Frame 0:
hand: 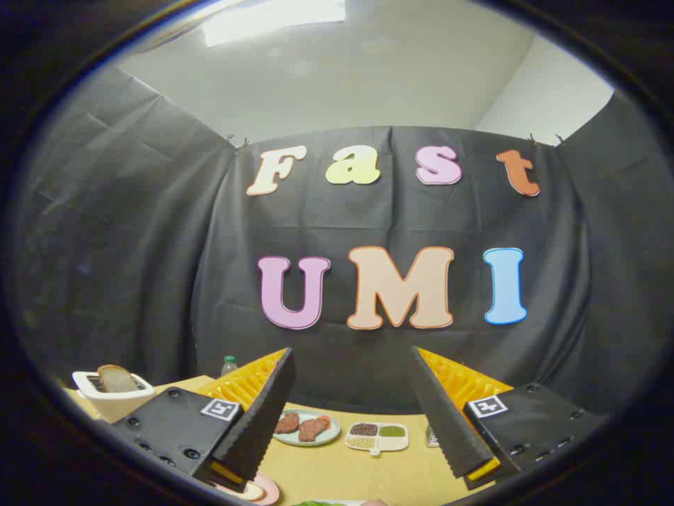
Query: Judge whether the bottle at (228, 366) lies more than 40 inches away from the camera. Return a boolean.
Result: false
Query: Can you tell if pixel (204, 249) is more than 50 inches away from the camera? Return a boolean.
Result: false
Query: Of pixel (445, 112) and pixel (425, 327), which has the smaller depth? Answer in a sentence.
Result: It looks like pixel (425, 327) is nearer.
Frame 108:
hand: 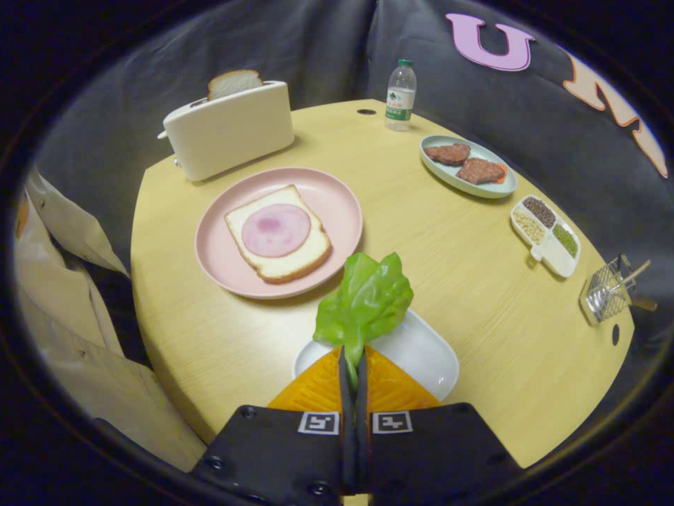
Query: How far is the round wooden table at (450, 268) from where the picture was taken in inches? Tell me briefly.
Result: Close to 10.3 inches.
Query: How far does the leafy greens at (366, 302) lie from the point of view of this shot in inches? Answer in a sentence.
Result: The camera is 5.5 inches from the leafy greens at (366, 302).
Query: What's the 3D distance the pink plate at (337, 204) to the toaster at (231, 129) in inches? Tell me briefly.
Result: Somewhere around 9.3 inches.
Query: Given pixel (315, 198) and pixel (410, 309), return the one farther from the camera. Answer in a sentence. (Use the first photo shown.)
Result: My answer is pixel (315, 198).
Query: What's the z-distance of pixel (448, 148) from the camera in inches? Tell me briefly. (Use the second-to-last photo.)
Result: 30.3 inches from the camera.
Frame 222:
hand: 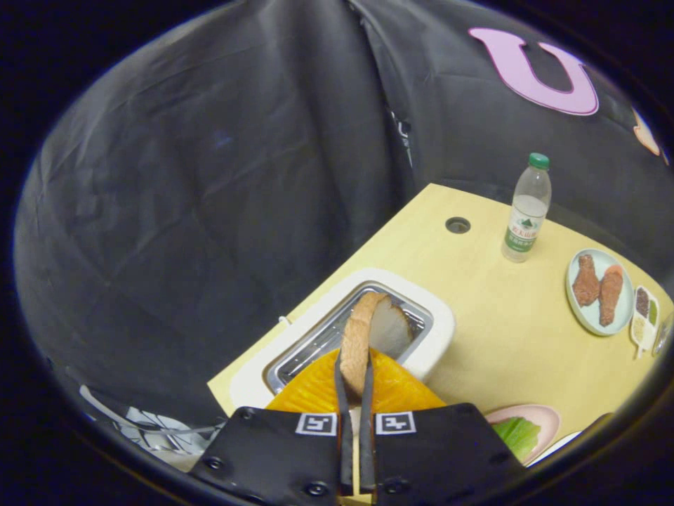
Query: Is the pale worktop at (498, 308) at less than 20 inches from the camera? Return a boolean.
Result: true
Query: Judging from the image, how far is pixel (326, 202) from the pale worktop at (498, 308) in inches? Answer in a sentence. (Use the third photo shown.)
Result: That's roughly 19.6 inches.
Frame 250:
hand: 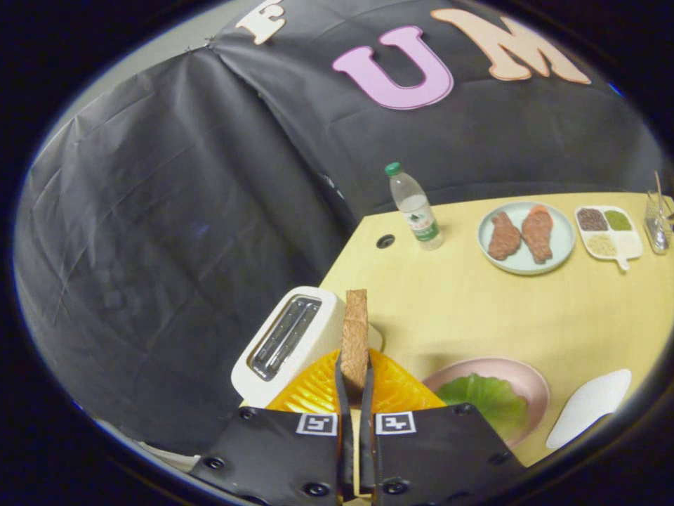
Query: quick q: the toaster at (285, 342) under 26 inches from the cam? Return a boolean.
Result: true
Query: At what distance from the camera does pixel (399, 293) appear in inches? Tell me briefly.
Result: Maybe 17.3 inches.
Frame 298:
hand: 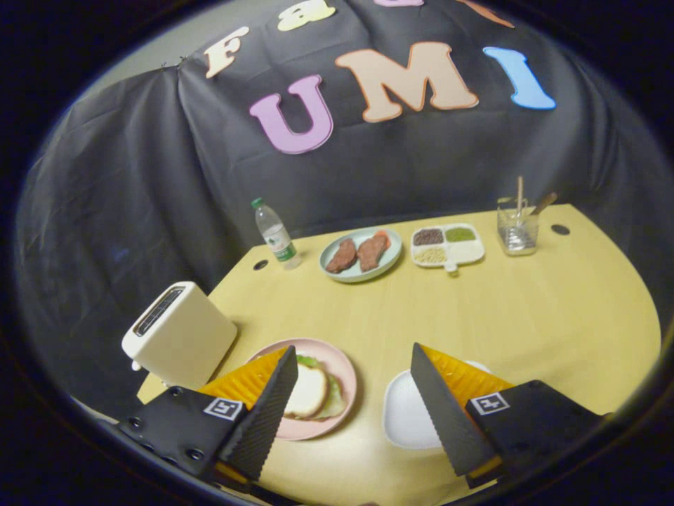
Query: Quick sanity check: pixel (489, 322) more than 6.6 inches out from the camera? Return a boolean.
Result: true
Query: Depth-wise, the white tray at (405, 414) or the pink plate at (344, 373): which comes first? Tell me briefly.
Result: the white tray
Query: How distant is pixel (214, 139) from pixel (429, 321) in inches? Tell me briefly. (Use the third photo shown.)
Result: Best guess: 20.6 inches.
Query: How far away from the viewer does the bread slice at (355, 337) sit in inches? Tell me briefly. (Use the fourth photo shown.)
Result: Depth: 4.6 inches.
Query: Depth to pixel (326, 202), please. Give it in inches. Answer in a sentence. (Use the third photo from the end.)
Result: It's roughly 23.9 inches from the lens.
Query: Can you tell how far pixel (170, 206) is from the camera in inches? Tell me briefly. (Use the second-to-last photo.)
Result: Roughly 21.5 inches from the viewpoint.
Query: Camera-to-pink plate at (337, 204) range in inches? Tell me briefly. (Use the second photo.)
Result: About 11.7 inches.
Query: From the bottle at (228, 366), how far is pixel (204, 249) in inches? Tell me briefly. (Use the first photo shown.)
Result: About 25.6 inches, straight-line.
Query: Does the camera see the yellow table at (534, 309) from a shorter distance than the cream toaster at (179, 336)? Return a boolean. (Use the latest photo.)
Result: true
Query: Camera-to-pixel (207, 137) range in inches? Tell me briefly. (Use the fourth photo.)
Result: Roughly 22.9 inches.
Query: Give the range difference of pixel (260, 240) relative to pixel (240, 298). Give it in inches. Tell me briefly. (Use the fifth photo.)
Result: Approximately 15.7 inches.
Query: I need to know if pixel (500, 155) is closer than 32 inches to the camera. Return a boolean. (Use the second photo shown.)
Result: true
